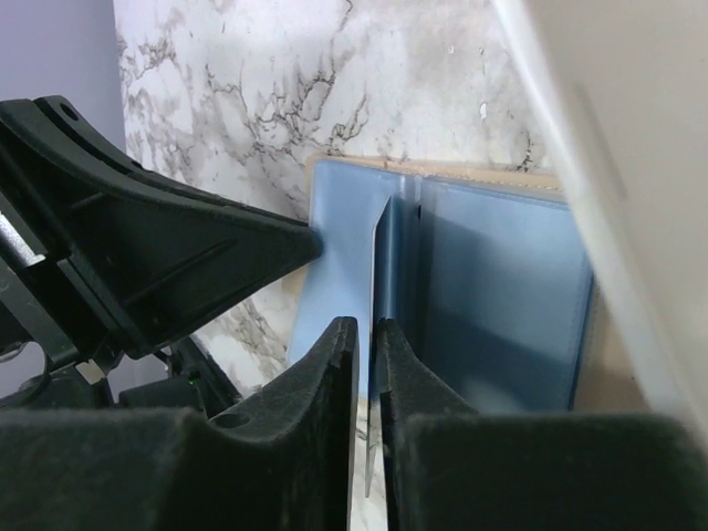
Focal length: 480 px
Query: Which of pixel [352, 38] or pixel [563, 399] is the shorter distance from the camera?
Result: Pixel [563, 399] is closer to the camera.
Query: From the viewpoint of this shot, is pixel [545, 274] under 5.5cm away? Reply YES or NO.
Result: NO
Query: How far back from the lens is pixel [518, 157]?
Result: That's 13.5cm.
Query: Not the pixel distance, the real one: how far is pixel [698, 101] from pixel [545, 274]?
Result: That's roughly 5.2cm.
